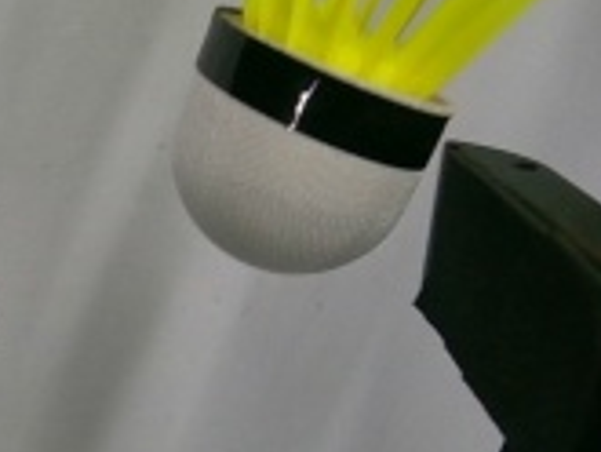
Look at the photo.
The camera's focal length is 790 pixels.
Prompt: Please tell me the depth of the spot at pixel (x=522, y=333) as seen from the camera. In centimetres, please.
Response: 9.1

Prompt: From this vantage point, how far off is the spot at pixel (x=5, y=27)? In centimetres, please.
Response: 14.8

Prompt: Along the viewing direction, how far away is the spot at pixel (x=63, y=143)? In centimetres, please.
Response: 15.3

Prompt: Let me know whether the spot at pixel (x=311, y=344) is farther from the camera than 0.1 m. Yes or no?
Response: yes

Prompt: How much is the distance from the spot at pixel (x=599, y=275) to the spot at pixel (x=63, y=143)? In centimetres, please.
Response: 10.7

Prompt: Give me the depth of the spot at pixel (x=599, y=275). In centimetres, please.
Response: 8.0

